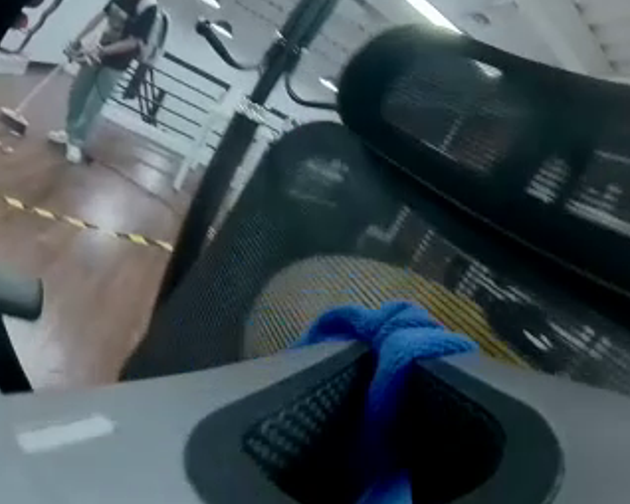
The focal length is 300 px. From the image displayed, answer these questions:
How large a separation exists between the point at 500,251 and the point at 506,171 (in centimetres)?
5.3

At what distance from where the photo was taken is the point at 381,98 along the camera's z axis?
24.4 centimetres

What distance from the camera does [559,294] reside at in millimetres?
133

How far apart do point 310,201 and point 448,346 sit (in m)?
0.23

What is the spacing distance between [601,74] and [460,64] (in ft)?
10.45

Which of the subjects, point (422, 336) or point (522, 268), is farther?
point (522, 268)

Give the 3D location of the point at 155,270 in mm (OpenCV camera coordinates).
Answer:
(-841, 117, 1571)

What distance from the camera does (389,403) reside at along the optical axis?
3.86 inches

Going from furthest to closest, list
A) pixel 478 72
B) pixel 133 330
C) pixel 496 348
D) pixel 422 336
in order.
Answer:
pixel 133 330
pixel 478 72
pixel 496 348
pixel 422 336

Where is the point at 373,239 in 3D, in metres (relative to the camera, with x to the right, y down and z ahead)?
(0.047, -0.010, 0.242)

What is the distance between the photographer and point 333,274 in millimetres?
257

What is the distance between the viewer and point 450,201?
198 mm

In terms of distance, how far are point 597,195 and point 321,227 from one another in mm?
222

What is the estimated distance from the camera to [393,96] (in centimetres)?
23.7

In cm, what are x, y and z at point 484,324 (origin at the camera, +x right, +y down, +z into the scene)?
(9.8, 4.7, 16.0)

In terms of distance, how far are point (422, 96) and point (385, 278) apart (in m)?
0.16

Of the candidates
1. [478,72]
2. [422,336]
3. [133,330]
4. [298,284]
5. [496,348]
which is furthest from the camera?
[133,330]

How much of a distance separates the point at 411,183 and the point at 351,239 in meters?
0.07

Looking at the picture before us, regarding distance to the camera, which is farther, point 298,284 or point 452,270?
point 298,284

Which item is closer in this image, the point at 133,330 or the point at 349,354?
the point at 349,354

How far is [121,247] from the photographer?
157.1 cm

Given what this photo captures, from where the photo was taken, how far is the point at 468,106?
19.1cm

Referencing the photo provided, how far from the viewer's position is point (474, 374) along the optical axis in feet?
0.24
